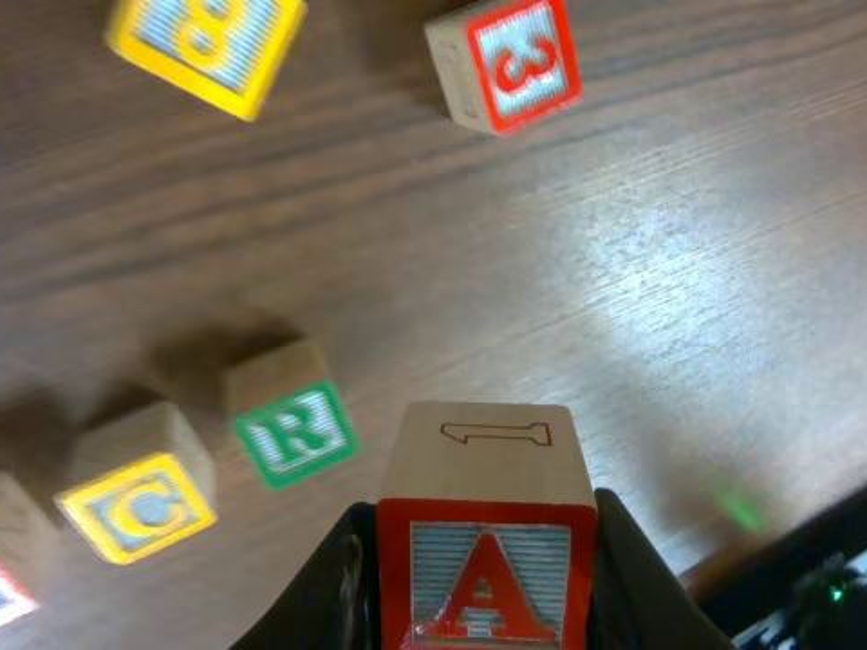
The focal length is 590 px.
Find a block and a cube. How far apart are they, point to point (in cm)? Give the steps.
Block: at (486, 513), depth ~ 7.9 cm
Cube: at (501, 42), depth ~ 15.2 cm
Difference across the image ~ 9.9 cm
Depth difference = 15.2 - 7.9 = 7.3 cm
Total distance = sqrt(difference across the image**2 + depth difference**2) = sqrt(9.9**2 + 7.3**2) = 12.3 cm
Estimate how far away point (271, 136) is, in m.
0.167
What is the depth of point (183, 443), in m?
0.178
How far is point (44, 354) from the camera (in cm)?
16.6
